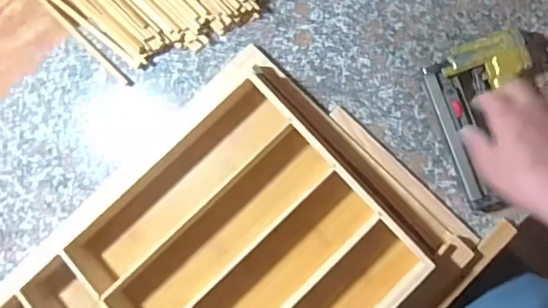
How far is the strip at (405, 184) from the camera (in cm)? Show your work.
Opposite edges: (330, 109), (472, 248)
Physical span ≈ 25.0 cm
Span in pixels = √((472 − 330)² + (248 − 109)²) = 199 px
Focal length ≈ 470 px
Depth = focal length × physical span / span in pixels = 470 × 25.0 / 199 = 59.0 cm
